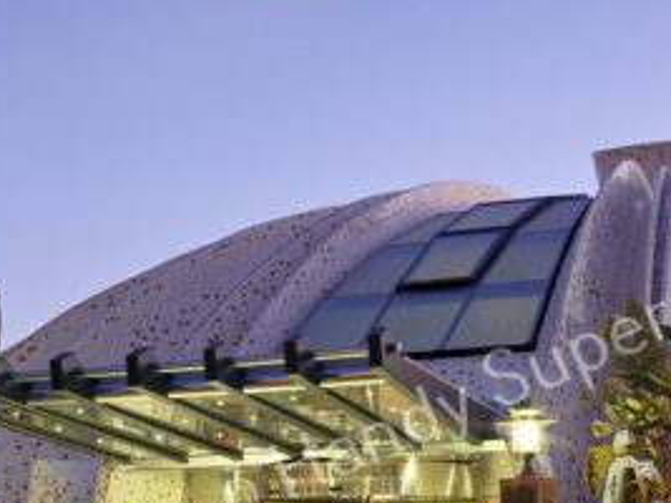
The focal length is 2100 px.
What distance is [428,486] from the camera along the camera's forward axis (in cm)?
3094

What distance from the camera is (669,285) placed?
39086 millimetres

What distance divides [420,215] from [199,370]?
2034 cm

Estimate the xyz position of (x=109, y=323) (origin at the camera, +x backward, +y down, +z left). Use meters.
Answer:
(-43.64, 1.48, 4.63)

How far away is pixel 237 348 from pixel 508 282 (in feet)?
18.2

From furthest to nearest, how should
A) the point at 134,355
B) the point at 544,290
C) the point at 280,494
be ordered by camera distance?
1. the point at 544,290
2. the point at 280,494
3. the point at 134,355

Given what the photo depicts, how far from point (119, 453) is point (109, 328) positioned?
11.6m

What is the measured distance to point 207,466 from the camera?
32361 millimetres

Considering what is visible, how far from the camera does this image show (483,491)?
30.8 metres

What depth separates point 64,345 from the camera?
1740 inches

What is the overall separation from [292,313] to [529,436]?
2014 cm

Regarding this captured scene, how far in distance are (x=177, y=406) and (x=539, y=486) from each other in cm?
1368

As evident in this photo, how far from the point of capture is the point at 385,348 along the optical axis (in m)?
25.3

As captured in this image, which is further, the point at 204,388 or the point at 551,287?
the point at 551,287

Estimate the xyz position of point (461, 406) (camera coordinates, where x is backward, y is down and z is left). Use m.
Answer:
(-28.53, 2.10, -1.71)

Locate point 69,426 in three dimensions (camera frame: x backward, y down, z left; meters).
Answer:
(-30.10, 2.48, 3.77)

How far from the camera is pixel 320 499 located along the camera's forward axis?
31627 mm

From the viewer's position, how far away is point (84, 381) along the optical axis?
27.3 m

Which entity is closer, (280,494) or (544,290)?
(280,494)

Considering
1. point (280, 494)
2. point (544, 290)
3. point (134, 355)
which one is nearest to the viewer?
point (134, 355)

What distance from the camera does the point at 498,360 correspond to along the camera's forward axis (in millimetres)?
36412

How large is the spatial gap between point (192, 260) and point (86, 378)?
711 inches
